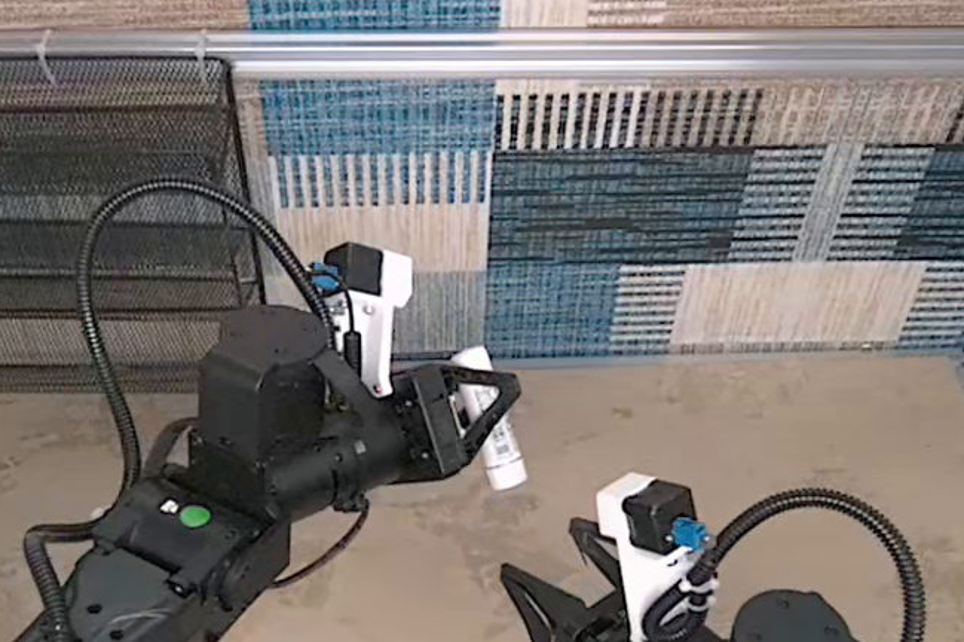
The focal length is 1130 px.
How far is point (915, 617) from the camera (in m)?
0.548
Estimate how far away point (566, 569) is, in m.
1.055
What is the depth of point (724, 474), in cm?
113.9
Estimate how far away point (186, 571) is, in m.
0.548
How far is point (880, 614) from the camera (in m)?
1.029
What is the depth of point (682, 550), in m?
0.607
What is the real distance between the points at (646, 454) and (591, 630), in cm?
52.4
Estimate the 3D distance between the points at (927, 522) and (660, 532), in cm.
61.9
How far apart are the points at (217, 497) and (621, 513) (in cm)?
21.7
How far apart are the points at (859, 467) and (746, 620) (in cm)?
64.9
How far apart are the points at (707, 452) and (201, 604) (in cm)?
72.9
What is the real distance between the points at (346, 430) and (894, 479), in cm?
71.0
